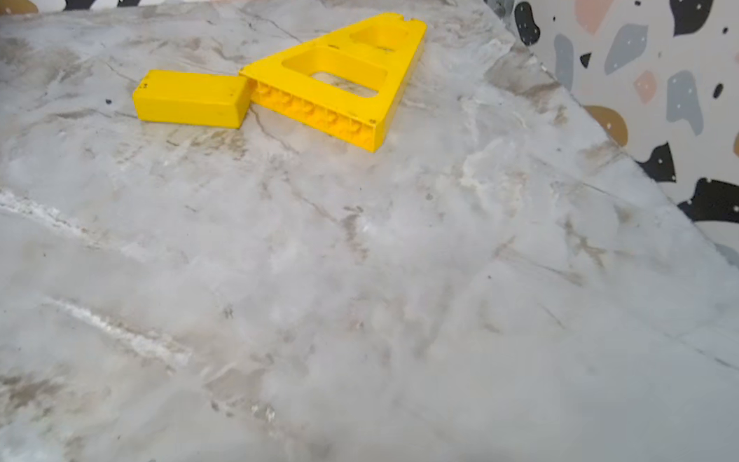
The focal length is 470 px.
need distance the spot at pixel (x=430, y=71) to the spot at pixel (x=279, y=85)
Use cm. Round it. 11 cm
Depth reading at the spot at pixel (x=357, y=160)? Use cm. Round it. 26 cm
Please compare the spot at pixel (x=279, y=85) and the spot at pixel (x=154, y=48) and say which is nearer to the camera. The spot at pixel (x=279, y=85)
What's the distance to the spot at pixel (x=380, y=113) from the camera position? Use cm. Round it. 27 cm
Along the viewing direction, how far away is the spot at pixel (x=430, y=71)? Use cm. Round it. 34 cm
please estimate depth for the spot at pixel (x=76, y=50)
Use cm. Round it. 33 cm
what is distance between the spot at pixel (x=357, y=160) and the spot at pixel (x=154, y=48)
Use cm. Round it. 18 cm
The spot at pixel (x=719, y=88) closer than 20 cm to the lens? True or false? False
